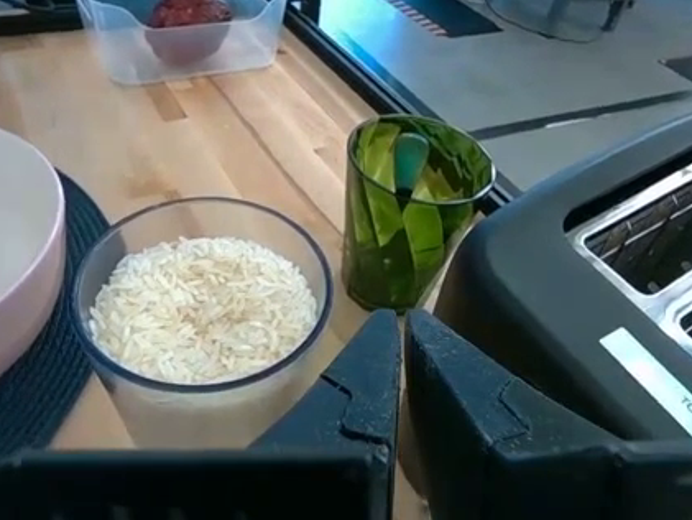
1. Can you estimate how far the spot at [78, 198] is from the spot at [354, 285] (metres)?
~0.222 metres
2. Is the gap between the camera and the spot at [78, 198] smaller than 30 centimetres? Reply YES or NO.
NO
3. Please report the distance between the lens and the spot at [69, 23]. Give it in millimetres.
~595 millimetres
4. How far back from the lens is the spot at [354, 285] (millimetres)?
~373 millimetres
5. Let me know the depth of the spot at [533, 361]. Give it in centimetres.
~17.0 centimetres
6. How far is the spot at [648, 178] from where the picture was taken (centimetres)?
~22.5 centimetres
